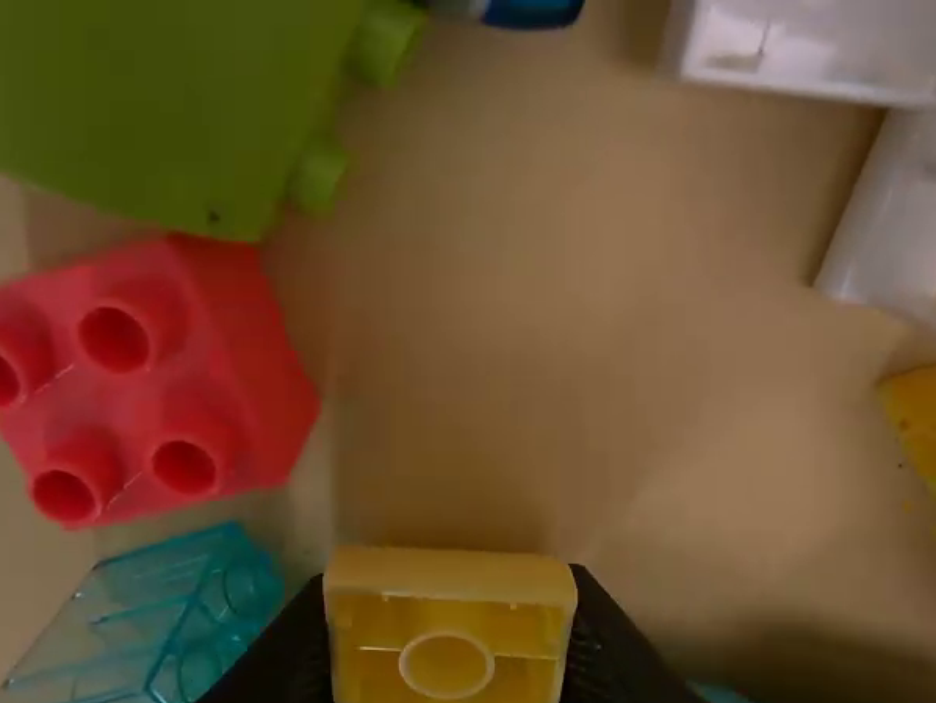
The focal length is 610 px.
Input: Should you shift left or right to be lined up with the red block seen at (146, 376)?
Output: left
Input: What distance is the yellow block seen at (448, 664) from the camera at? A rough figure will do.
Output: 0.08 meters
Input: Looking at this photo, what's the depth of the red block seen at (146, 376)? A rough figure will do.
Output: 0.07 meters
